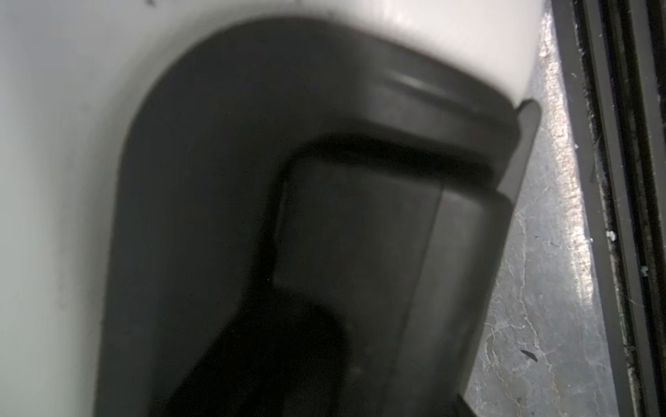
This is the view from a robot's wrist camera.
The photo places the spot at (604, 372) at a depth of 23.0 centimeters.
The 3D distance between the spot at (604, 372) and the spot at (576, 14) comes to 26.0 centimeters.
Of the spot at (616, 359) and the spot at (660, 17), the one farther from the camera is the spot at (616, 359).
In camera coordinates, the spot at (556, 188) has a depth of 21.5 centimeters.
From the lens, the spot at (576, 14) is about 19.1 centimeters away.
